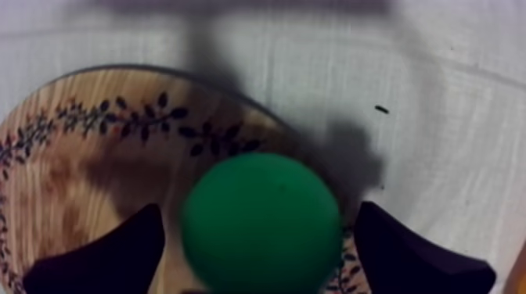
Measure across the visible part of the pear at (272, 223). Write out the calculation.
Actual span: about 5.8 cm
Opposite edges: (181, 223), (340, 223)
Apparent span = 340 - 181 = 159 px
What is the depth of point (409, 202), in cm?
16.6
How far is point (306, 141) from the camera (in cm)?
15.3
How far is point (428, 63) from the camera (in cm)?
14.5
